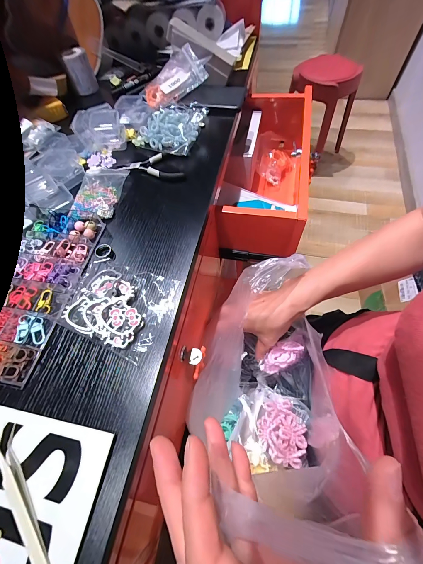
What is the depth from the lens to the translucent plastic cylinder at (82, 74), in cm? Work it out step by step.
Edge pixels: (71, 49), (90, 95)
True size parallel to the image plane ≈ 10.3 cm
Size in the image = √((90 − 71)² + (95 − 49)²) = 50 px
Focal length ≈ 250 px
Distance from the camera = focal length × true size / size in the image = 250 × 10.3 / 50 = 51.5 cm
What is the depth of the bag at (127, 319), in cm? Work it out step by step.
Edge pixels: (83, 275), (172, 324)
True size parallel to the image plane ≈ 10.9 cm
Size in the image = √((172 − 83)² + (324 − 275)²) = 102 px
Distance from the camera = focal length × true size / size in the image = 250 × 10.9 / 102 = 26.7 cm
